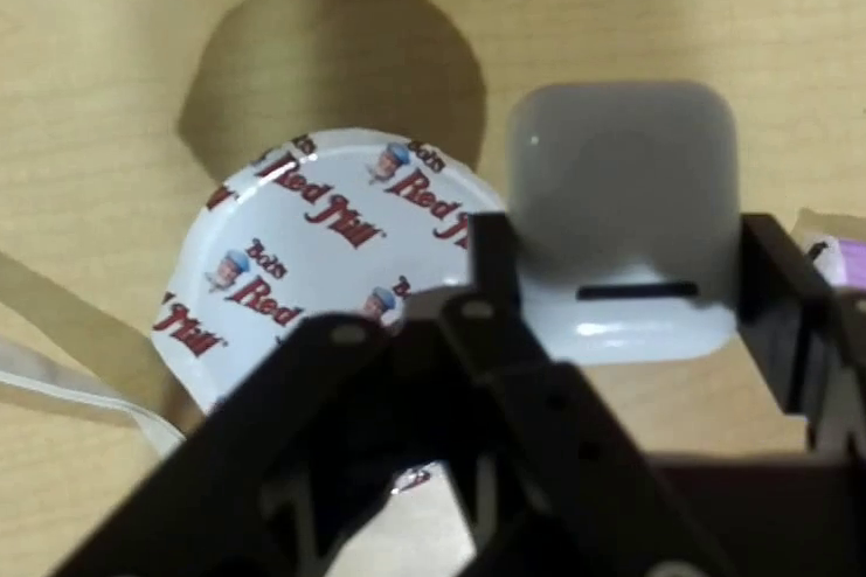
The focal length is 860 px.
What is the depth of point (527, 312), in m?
0.153
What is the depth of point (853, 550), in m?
0.084
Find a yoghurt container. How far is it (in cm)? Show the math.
Position in the image: (330, 230)
Edge pixels: (156, 319), (472, 172)
Size in pixels = sqrt((472 - 156)^2 + (319 - 172)^2) = 349 px
Actual size: about 9.3 cm
Distance from the camera = focal length * actual size / size in pixels = 860 * 9.3 / 349 = 22.9 cm
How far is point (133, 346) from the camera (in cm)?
31.5
